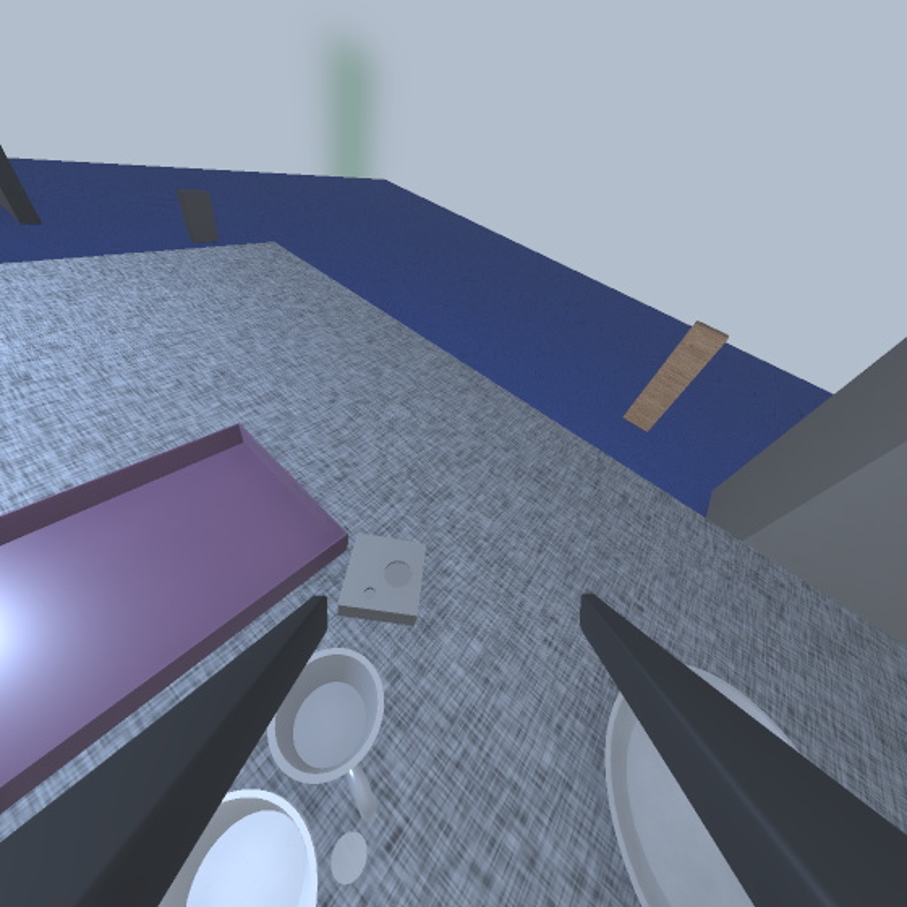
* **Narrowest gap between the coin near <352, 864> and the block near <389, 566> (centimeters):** 14.0
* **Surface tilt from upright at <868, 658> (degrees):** 90
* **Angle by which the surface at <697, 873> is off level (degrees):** 0
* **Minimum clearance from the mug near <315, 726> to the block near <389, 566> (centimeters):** 4.7
